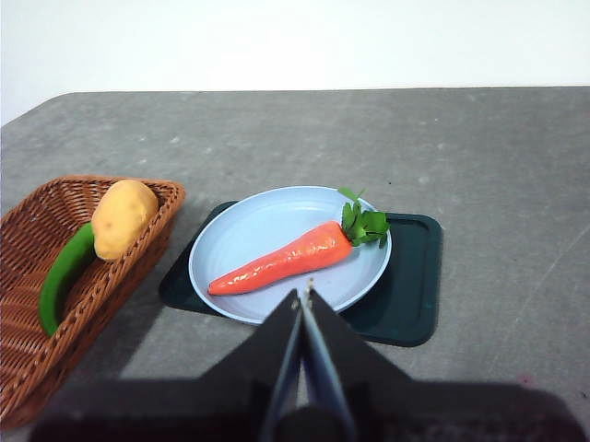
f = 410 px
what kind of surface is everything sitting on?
it's all on a flat, dull grey surface with a few faint marks on it.
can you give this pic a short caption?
carrot on a plate beside a brown basket
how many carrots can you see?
just one
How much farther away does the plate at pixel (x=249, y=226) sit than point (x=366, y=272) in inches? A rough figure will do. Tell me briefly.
3 inches behind.
